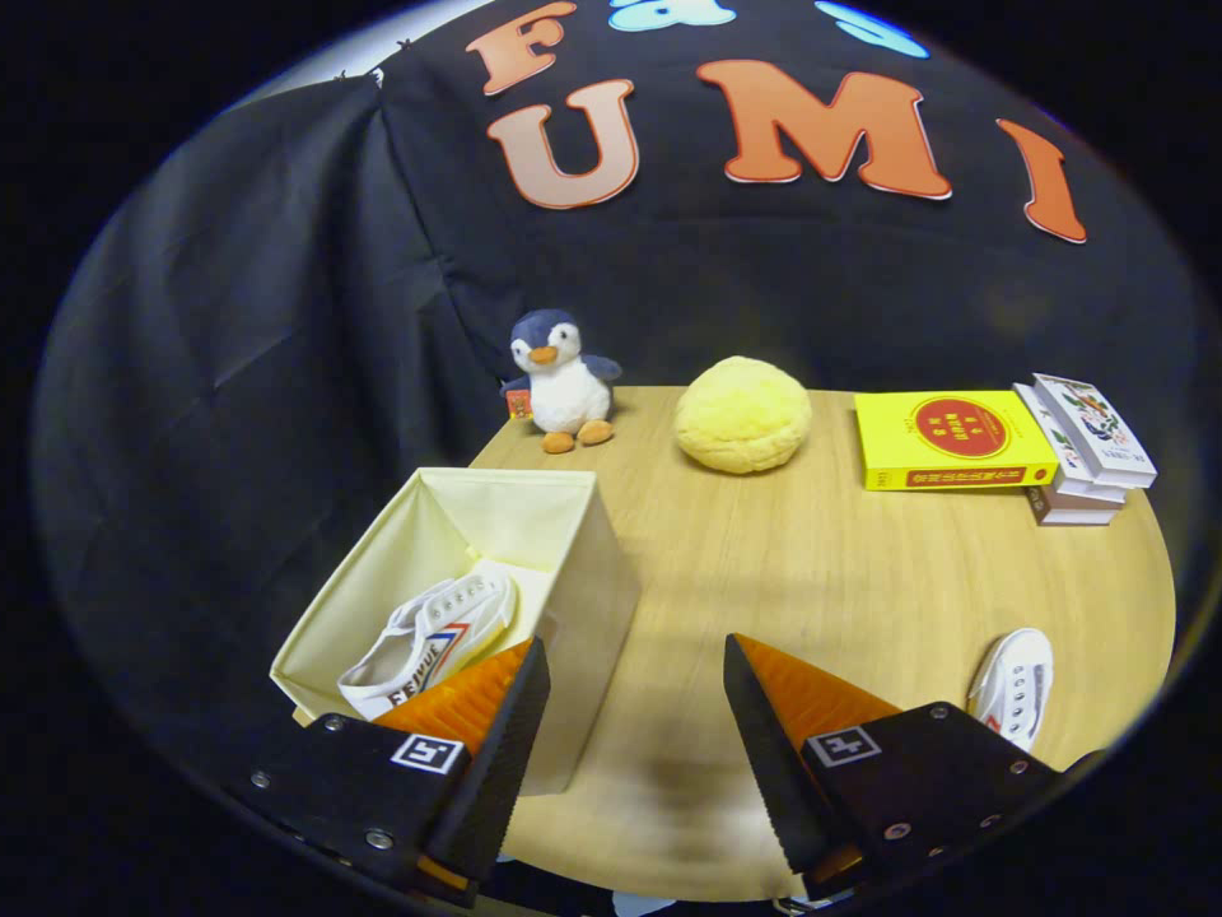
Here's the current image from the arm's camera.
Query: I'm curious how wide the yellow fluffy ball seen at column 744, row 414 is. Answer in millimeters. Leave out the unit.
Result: 155
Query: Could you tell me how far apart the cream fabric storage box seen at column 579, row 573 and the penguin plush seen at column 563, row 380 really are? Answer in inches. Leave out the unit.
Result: 14.8
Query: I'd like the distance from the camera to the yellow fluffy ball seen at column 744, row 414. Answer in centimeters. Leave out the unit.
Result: 43.8
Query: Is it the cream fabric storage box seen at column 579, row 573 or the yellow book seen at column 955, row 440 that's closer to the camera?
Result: cream fabric storage box
